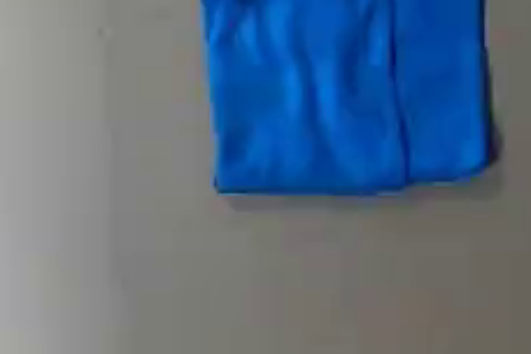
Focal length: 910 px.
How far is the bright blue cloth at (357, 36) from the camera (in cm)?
56.2
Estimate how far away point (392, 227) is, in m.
0.578
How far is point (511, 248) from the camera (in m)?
0.578
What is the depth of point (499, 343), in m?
0.589
